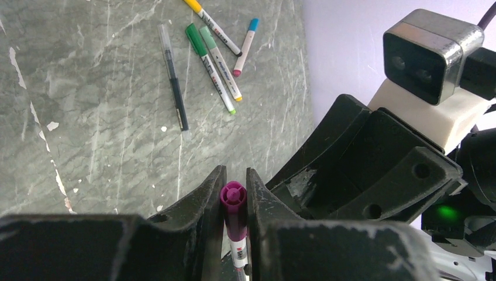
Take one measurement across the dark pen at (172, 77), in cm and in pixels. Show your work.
Real size ~ 14.2 cm
Edge pixels: (161, 24), (186, 140)
Size in pixels = sqrt((186 - 161)**2 + (140 - 24)**2) = 119 px
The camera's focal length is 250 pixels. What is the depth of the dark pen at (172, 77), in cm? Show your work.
Depth = focal length * real size / size in pixels = 250 * 14.2 / 119 = 29.8 cm
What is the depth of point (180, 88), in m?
0.323
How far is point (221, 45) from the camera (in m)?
0.385
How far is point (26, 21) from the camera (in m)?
0.197
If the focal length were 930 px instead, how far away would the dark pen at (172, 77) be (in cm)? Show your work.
Depth = focal length * real size / size in pixels = 930 * 14.2 / 119 = 111.0 cm
